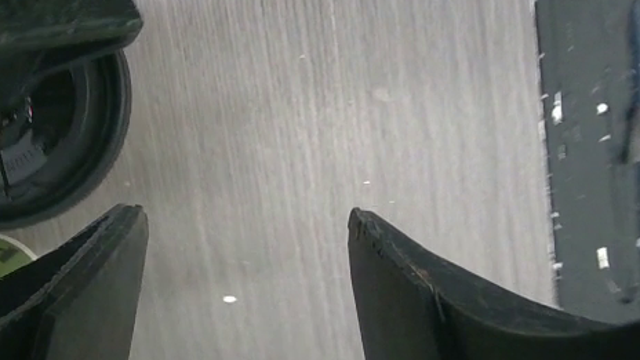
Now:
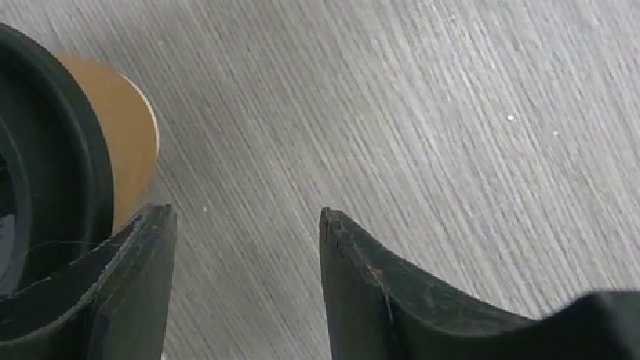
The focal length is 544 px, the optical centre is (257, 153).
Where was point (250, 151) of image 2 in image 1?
[179, 149]
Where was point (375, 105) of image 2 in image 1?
[281, 144]
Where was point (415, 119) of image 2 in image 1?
[305, 163]
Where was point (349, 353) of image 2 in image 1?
on the gripper
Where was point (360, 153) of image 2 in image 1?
[259, 176]
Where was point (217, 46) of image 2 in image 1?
[181, 62]
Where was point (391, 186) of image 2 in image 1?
[273, 207]
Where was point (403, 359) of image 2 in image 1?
on the gripper
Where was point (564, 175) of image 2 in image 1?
hidden
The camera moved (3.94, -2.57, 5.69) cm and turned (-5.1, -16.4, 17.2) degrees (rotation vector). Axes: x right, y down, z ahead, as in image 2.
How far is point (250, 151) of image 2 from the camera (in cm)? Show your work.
Match in image 1: (179, 149)
Lens distortion: small
With the camera's turn undone = (179, 149) rotated by (5.1, 16.4, -17.2) degrees = (329, 101)
Shift in x = 329 - 250 = 79 px
Pixels from centre = 329 - 257 = 72 px
Depth = (focal length · move right - pixels from centre · move ahead) / shift = (544 · 3.94 - 72 · 5.69) / 79 = (2143.36 - 409.68) / 79 = 1733.68 / 79 = 21.9 cm
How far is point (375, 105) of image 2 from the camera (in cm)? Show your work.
Match in image 1: (281, 144)
Lens distortion: small
With the camera's turn undone = (281, 144) rotated by (5.1, 16.4, -17.2) degrees = (430, 63)
Shift in x = 430 - 375 = 55 px
Pixels from centre = 430 - 257 = 173 px
Depth = (focal length · move right - pixels from centre · move ahead) / shift = (544 · 3.94 - 173 · 5.69) / 55 = (2143.36 - 984.37) / 55 = 1158.99 / 55 = 21.1 cm
